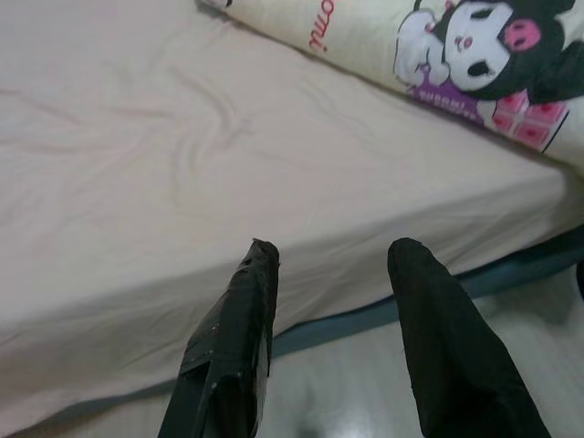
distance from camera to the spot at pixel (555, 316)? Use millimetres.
798 mm
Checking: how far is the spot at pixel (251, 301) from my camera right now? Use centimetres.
7.3 cm
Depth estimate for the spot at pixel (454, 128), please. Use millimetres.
454 mm
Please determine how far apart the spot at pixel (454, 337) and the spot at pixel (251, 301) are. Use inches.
1.5 in
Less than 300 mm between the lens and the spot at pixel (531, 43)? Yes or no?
no
